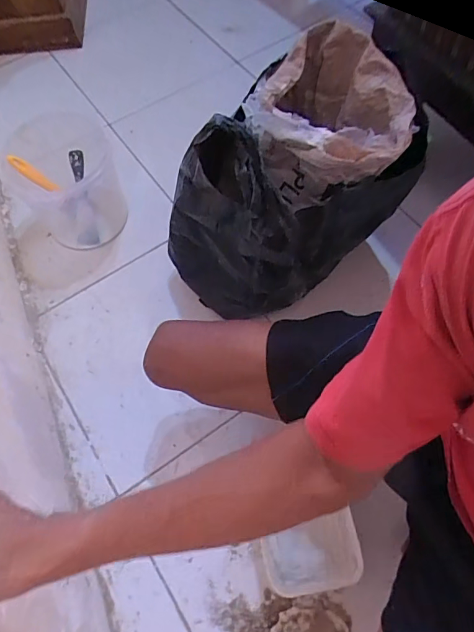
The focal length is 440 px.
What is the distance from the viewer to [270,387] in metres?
0.562

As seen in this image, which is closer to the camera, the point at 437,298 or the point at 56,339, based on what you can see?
the point at 437,298

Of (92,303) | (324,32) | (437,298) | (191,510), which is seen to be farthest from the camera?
(92,303)

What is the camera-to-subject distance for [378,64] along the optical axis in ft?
2.059

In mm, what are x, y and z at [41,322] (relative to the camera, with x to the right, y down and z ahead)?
(-398, 13, 894)

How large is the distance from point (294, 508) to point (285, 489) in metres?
0.020

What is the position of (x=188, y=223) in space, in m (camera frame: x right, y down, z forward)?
(-0.085, -0.160, 0.765)

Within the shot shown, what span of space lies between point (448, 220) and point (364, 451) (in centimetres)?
17.3

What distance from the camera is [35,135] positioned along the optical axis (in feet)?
2.993

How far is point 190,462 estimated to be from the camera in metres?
0.766

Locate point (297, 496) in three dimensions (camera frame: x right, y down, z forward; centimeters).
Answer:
(4.7, 14.1, 34.3)

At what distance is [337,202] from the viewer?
0.617 metres

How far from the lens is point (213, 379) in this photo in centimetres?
57.7

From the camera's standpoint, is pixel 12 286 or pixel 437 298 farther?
pixel 12 286

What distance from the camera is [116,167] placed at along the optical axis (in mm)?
954

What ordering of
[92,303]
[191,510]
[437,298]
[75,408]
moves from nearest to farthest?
1. [437,298]
2. [191,510]
3. [75,408]
4. [92,303]

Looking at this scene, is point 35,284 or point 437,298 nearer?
point 437,298

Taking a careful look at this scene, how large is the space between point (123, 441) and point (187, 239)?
379mm

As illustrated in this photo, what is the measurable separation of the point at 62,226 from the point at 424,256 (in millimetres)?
845

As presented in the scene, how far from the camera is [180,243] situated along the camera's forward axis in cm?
82.6

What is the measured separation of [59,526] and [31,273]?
77.7 centimetres

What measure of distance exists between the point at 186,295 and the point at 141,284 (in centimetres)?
9.9

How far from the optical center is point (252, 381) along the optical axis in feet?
1.861
